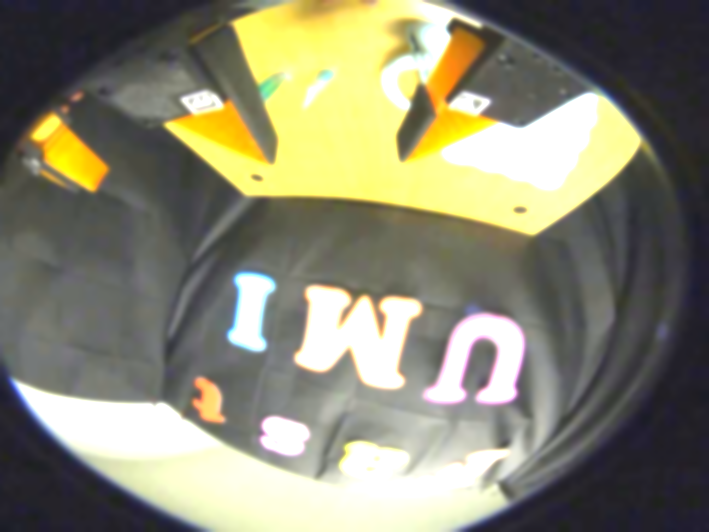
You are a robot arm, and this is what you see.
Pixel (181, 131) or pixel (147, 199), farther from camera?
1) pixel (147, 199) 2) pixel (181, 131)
1
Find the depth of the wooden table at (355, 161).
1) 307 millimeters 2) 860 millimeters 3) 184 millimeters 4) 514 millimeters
4
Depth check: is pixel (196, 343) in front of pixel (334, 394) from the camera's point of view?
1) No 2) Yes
1
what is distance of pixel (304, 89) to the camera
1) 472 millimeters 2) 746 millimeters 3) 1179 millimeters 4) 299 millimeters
4
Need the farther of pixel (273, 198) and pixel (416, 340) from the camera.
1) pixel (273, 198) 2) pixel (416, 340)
1
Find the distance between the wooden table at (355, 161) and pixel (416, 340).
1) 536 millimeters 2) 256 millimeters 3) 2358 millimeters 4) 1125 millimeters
1
